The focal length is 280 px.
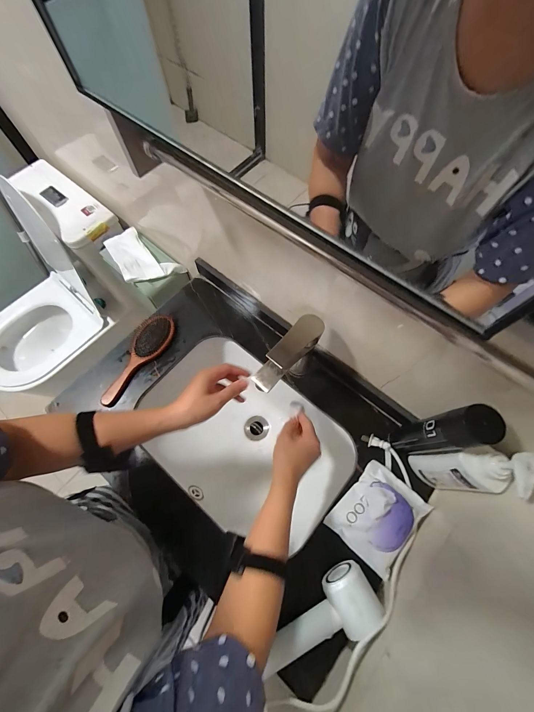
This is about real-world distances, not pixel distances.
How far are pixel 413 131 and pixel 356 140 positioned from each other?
0.304 ft

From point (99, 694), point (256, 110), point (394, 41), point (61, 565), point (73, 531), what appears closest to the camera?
point (99, 694)

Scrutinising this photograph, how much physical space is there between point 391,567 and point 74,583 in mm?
472

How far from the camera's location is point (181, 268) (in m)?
0.811

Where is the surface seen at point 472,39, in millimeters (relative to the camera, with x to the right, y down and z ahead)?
(254, -392, 352)

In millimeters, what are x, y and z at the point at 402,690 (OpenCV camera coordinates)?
(156, 385, 327)

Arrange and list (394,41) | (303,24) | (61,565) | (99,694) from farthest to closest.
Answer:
1. (303,24)
2. (394,41)
3. (61,565)
4. (99,694)

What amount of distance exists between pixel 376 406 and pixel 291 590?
36.5 centimetres

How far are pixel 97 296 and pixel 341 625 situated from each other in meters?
1.306

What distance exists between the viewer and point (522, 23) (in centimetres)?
32.4

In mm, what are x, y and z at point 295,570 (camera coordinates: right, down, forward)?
(51, 386, 511)

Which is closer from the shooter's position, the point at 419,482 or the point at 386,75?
the point at 386,75

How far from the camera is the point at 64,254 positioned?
3.792 feet

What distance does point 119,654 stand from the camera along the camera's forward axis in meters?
0.251

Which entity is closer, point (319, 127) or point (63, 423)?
point (63, 423)

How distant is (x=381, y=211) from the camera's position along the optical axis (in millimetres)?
555

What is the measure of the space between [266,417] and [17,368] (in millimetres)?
1073

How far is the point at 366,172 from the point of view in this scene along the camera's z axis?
52.2cm

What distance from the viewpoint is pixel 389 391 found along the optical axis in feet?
1.796

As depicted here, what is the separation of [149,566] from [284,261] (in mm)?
509

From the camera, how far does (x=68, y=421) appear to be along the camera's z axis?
394 mm

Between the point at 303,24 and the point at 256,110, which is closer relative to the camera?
the point at 303,24

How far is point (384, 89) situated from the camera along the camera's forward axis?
421mm
